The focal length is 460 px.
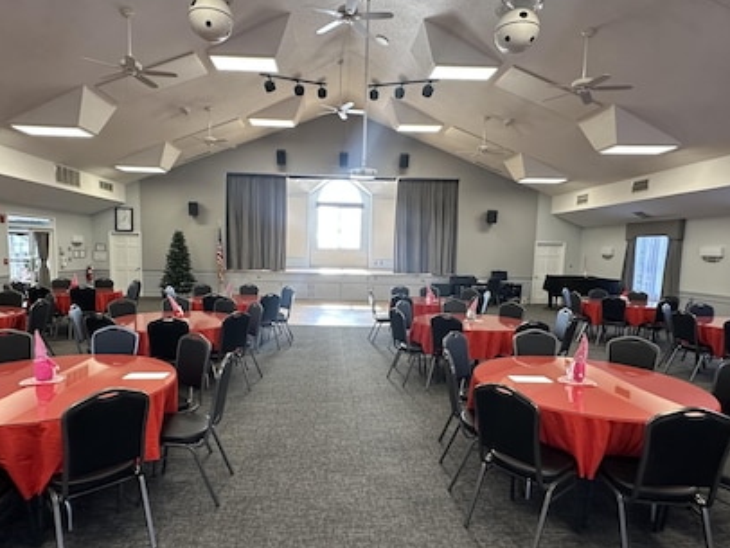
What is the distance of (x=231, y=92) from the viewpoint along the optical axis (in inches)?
358

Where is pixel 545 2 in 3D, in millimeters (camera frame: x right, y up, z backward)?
(1919, 2909, -5271)

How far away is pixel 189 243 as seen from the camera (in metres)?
13.6

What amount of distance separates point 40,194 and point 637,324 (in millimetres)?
12301

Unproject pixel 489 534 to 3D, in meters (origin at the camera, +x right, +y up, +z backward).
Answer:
(0.74, -1.58, -2.77)

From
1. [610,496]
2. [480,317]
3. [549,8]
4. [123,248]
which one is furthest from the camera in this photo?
[123,248]

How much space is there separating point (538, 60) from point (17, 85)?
278 inches

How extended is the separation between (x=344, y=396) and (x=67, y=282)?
274 inches

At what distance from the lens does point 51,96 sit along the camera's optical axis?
6.60 m

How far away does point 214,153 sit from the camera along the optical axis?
1352 centimetres

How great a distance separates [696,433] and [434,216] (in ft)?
40.4

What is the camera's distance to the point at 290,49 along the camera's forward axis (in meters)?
7.63

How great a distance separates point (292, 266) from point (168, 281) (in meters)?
3.66

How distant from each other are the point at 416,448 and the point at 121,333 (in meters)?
2.79

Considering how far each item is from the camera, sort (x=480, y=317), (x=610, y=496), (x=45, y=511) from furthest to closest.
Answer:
(x=480, y=317)
(x=610, y=496)
(x=45, y=511)

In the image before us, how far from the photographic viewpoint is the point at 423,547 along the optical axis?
262 cm

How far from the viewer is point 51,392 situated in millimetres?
2637

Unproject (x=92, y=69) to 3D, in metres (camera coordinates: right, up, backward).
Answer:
(-3.76, 2.78, -6.31)

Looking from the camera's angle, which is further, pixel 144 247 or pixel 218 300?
pixel 144 247

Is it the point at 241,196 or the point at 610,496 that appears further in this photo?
the point at 241,196

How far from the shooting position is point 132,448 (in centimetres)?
241

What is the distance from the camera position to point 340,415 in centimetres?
463

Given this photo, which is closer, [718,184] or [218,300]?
[218,300]
